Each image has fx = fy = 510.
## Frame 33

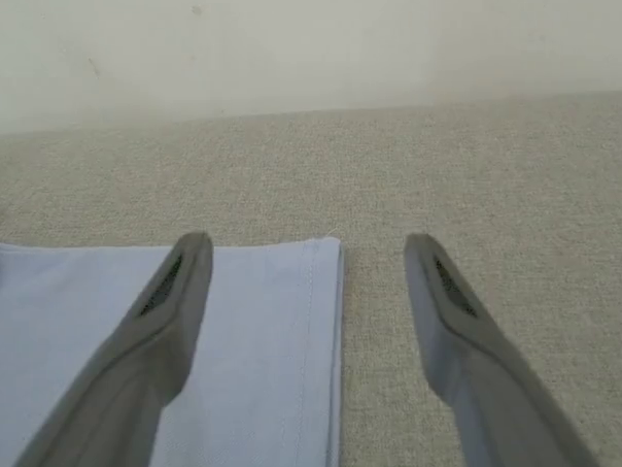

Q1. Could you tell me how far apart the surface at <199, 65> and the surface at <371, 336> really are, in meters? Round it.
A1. Around 0.38 metres

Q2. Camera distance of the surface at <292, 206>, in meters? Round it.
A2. Around 0.30 metres

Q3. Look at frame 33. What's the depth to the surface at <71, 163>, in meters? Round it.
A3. Around 0.37 metres

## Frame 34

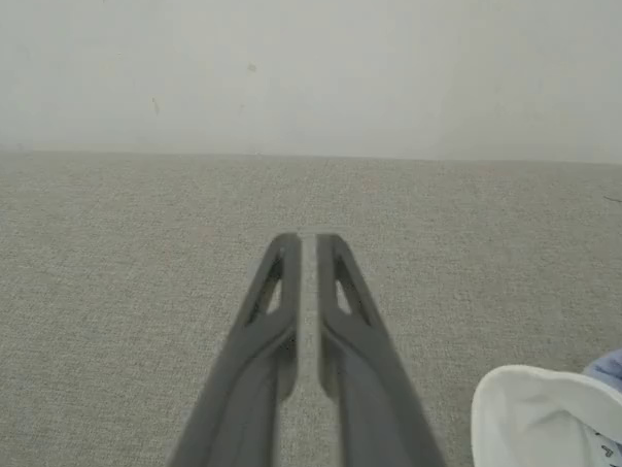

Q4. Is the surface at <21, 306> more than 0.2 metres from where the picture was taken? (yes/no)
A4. Yes

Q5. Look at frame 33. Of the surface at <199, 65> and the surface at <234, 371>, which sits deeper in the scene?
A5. The surface at <199, 65>

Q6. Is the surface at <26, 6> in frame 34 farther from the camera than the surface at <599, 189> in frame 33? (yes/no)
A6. Yes

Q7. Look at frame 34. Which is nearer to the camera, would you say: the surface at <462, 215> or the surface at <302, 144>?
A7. The surface at <462, 215>

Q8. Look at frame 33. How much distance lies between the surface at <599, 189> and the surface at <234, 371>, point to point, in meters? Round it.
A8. Around 0.22 metres

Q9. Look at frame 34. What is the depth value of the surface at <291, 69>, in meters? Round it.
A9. Around 0.56 metres

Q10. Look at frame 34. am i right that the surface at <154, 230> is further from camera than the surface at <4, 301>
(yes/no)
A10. Yes

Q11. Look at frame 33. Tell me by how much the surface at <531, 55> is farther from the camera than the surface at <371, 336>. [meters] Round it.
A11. Around 0.24 metres

